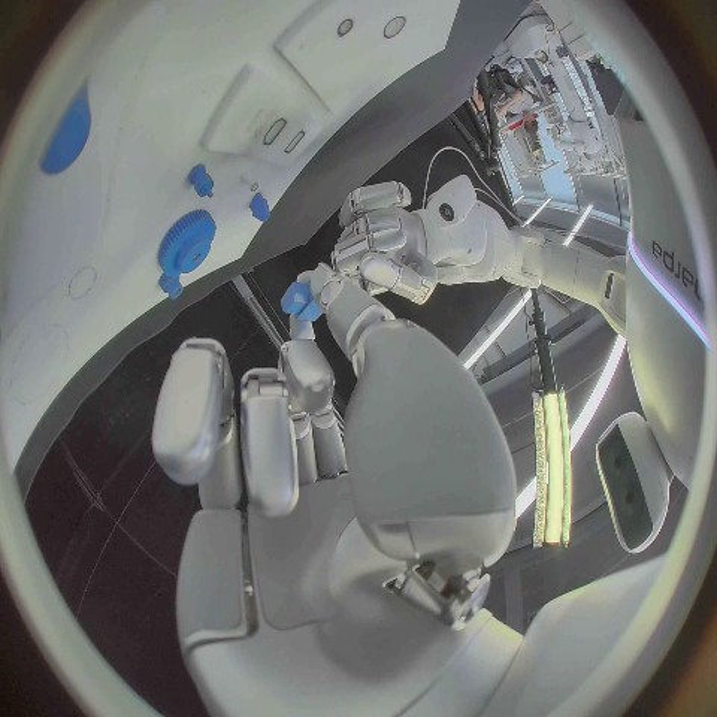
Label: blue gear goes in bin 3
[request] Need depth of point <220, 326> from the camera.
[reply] Close to 73.8 cm.
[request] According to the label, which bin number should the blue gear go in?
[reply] The blue gear should go in bin 3.
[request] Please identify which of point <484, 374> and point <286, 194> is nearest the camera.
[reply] Closer: point <286, 194>
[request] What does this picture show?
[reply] A fisheye view shows a robot's pale jointed hands next to a white surface holding several blue parts, with a bright, cluttered area in the background.
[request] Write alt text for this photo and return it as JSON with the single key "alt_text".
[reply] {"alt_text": "Fisheye view of pale robotic hands beside a white surface with blue plastic parts on it"}
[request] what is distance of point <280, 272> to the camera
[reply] Point <280, 272> sits about 105.0 cm away.
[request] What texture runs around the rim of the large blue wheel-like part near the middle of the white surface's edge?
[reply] Fine ridged teeth
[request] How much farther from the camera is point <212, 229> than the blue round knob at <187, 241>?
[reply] Just about 2.3 cm.
